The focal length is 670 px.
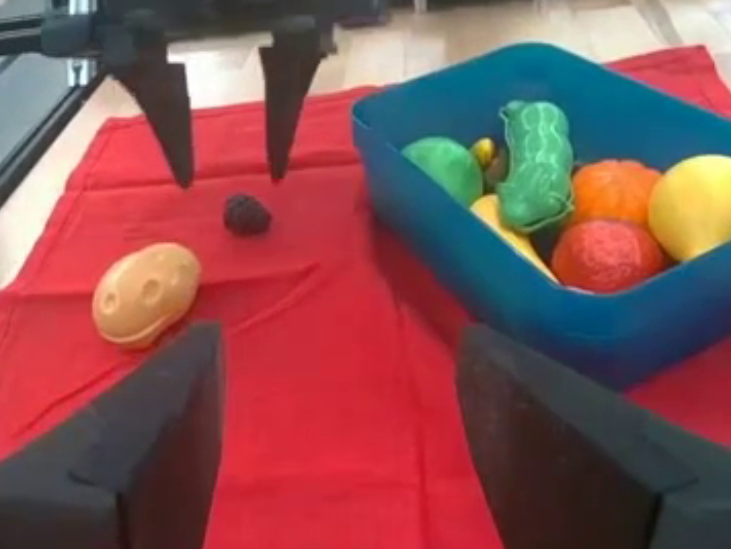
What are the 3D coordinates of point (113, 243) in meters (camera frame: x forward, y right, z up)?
(0.391, -0.154, 0.019)

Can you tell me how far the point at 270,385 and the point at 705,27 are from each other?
1.476 feet

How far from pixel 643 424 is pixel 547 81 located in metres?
0.34

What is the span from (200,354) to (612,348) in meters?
0.20

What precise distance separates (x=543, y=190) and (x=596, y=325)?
3.52 inches

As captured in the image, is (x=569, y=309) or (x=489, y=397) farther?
(x=569, y=309)

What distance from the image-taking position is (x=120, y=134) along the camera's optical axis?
1.651 ft

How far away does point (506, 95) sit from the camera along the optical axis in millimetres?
395

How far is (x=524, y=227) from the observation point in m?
0.31

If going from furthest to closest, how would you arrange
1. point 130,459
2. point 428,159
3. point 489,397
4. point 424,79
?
point 424,79 → point 428,159 → point 489,397 → point 130,459

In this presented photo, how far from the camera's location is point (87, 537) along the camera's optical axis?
4.7cm

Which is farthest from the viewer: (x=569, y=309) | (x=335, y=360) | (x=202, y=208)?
(x=202, y=208)

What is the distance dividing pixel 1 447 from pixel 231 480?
0.362 feet

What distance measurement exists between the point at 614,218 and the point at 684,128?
6.5cm

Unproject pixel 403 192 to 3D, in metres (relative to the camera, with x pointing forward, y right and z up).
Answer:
(0.328, 0.018, 0.040)

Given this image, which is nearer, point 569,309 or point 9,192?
point 569,309

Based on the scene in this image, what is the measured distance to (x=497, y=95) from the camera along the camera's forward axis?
1.289ft

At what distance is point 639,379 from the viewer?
27.4 cm

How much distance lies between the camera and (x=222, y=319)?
330mm

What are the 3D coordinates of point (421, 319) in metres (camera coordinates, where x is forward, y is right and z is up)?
(0.315, 0.025, -0.021)

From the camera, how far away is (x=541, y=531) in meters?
0.08

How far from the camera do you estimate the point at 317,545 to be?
0.24 meters

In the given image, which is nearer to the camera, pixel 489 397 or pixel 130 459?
pixel 130 459
